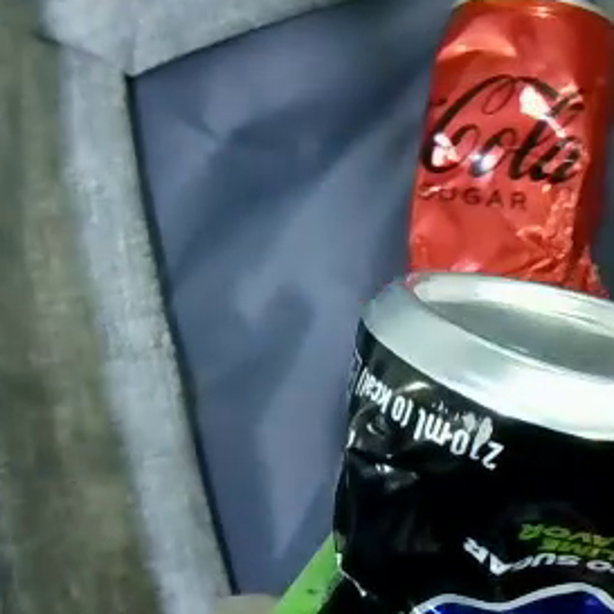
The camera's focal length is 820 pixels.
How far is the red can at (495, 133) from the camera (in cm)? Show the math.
True size ≈ 4.9 cm
Edges: (424, 125), (605, 146)
Size in pixels = sqrt((605 - 424)^2 + (146 - 125)^2) = 182 px
Distance = focal length * true size / size in pixels = 820 * 4.9 / 182 = 22.1 cm
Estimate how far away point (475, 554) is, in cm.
10.9
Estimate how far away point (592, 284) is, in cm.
21.8
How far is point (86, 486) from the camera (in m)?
0.23
